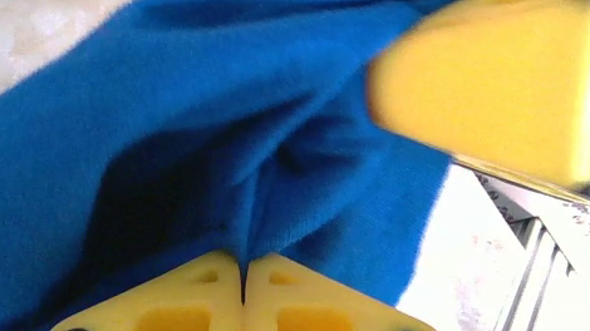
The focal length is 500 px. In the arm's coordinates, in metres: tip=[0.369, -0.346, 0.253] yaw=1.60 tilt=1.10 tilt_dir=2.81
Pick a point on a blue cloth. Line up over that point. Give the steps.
Blue cloth: at (203, 126)
Where the gripper would land: (243, 279)
Gap right in the image ≈ -0.020 m
Gap up in the image ≈ 0.019 m
Image right, in the arm's axes = (cos(yaw), sin(yaw)) = (cos(1.60), sin(1.60)) = (-0.029, 1.000)
Image up, in the arm's axes = (-sin(yaw), cos(yaw)) = (-1.000, -0.029)
Move = gap right × image right + gap up × image up = -0.020 × (-0.029, 1.000) + 0.019 × (-1.000, -0.029) = (-0.018, -0.021) m
New position = tip + move = (0.369, -0.346) + (-0.018, -0.021) = (0.351, -0.367) m
Distance to move = √((-0.018)² + (-0.021)²) = 0.028 m
Lined up already (within 0.02 m)? 0.028 ≥ 0.02, so no
